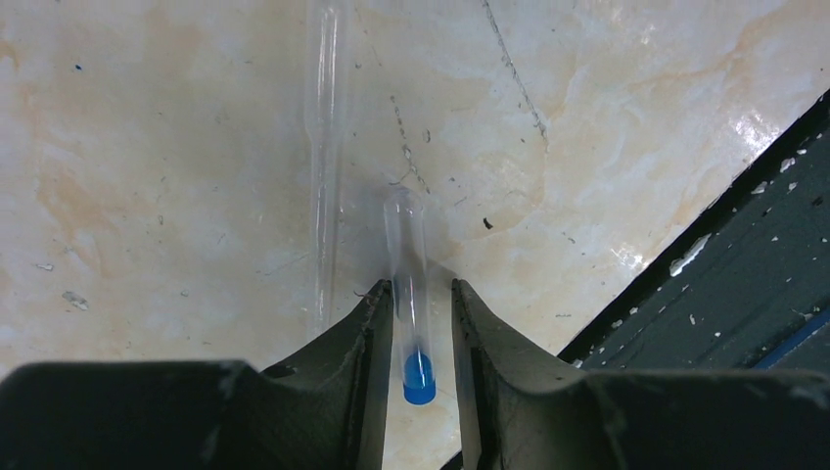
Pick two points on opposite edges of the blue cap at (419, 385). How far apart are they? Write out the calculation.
Real span ≈ 2.0 cm
Edges: (419, 352), (419, 404)
Apparent span = 404 - 352 = 52 px
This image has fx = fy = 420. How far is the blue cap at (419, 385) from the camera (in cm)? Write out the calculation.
Depth = focal length × real span / apparent span = 420 × 2.0 / 52 = 16.2 cm
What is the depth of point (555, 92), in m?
0.126
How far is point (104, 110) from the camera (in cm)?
12.4
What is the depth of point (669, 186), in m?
0.140
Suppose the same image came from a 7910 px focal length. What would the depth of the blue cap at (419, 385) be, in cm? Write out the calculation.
Depth = focal length × real span / apparent span = 7910 × 2.0 / 52 = 304.2 cm
